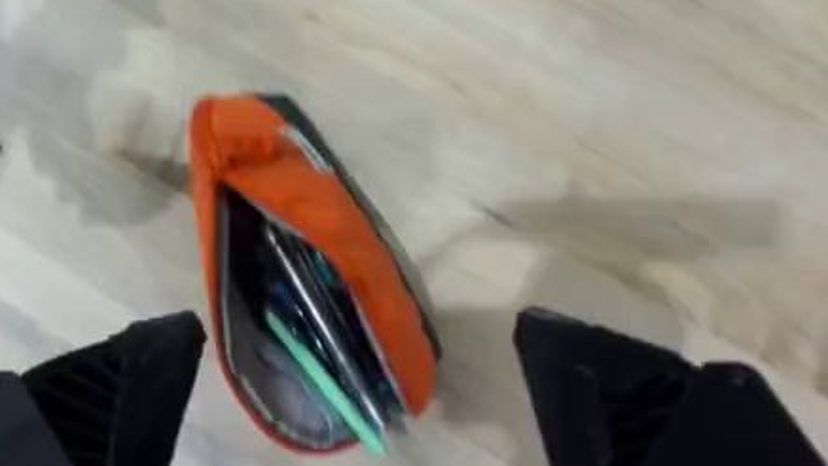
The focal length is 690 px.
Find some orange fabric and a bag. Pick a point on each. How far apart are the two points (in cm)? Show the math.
Orange fabric: pixel (245, 160), depth ≈ 37.9 cm
Bag: pixel (326, 340), depth ≈ 41.4 cm
Gap in the image plane ≈ 11.0 cm
Depth gap = 41.4 - 37.9 = 3.5 cm
Straight-line distance = √(gap in the image plane² + depth gap²) = √(11.0² + 3.5²) = 11.5 cm
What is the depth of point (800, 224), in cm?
41.1
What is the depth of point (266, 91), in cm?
46.8
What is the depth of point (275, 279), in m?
0.430
